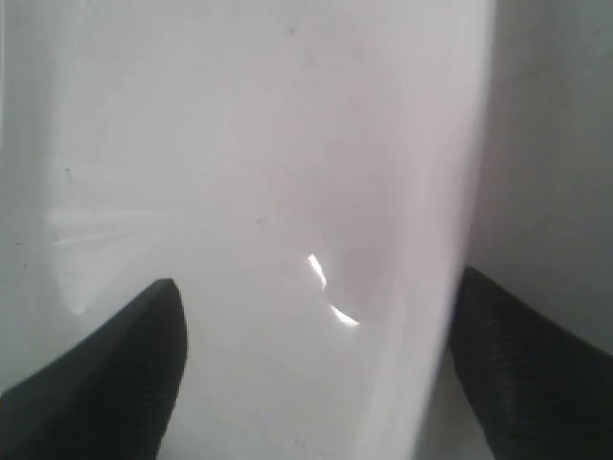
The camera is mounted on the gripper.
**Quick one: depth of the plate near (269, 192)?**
15.7 centimetres

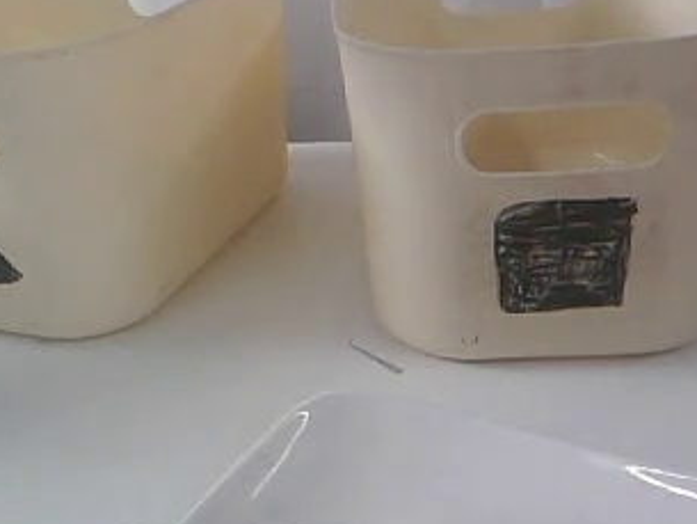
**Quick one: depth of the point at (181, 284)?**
58.7 centimetres

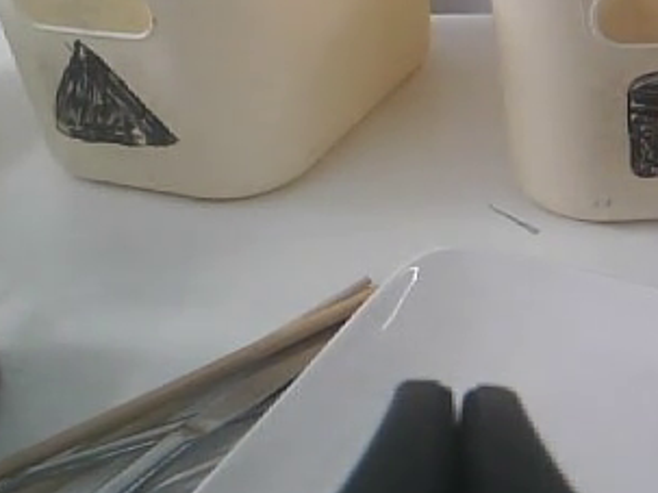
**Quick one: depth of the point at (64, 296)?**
48.8 centimetres

